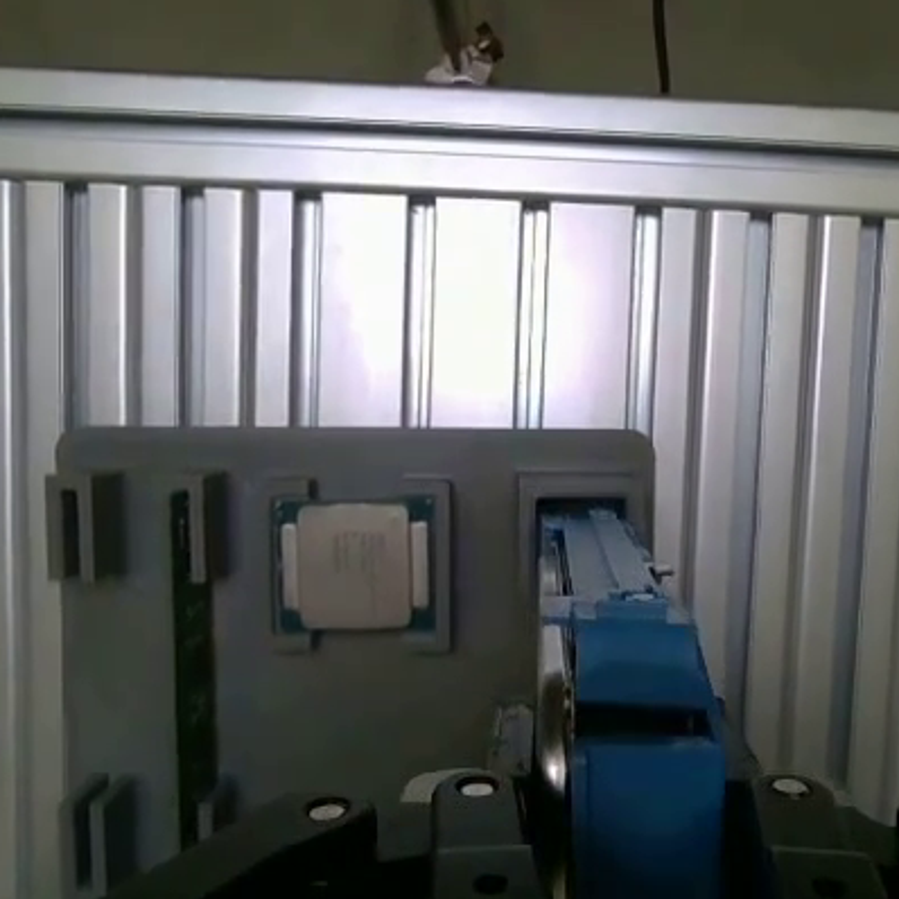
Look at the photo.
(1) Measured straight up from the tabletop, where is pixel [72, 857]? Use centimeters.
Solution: 2.9
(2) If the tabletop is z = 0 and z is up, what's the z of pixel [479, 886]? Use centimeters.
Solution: 22.7
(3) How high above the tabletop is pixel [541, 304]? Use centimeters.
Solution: 0.0
